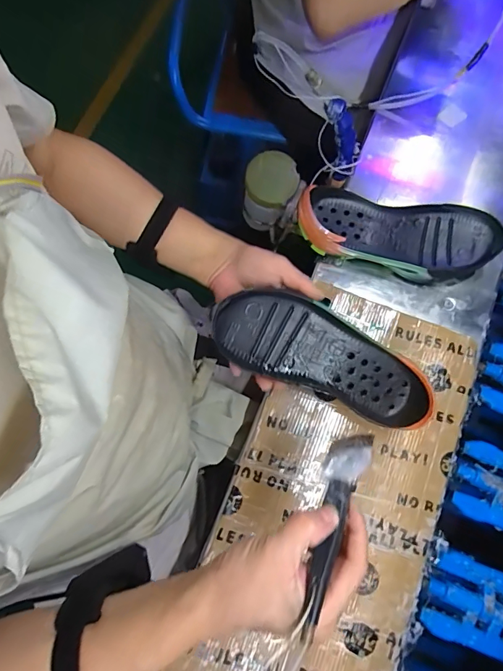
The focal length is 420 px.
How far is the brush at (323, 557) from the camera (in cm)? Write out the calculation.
Edges: (368, 434), (301, 640)
Physical size parallel to the image plane ≈ 16.2 cm
Size in pixels = √((368 - 301)² + (640 - 434)²) = 217 px
Distance = focal length · physical size / size in pixels = 420 · 16.2 / 217 = 31.4 cm
